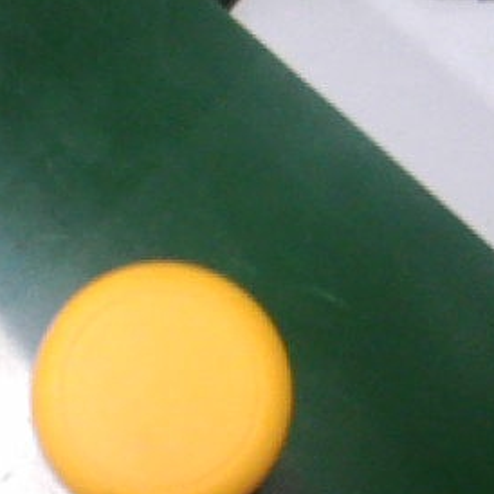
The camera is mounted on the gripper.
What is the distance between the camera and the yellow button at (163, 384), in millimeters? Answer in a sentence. Along the camera's viewing axis, the yellow button at (163, 384) is 121 millimeters out.
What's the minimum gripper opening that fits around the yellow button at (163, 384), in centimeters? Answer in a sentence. The physical width of the yellow button at (163, 384) comes out to 3.7 centimeters.
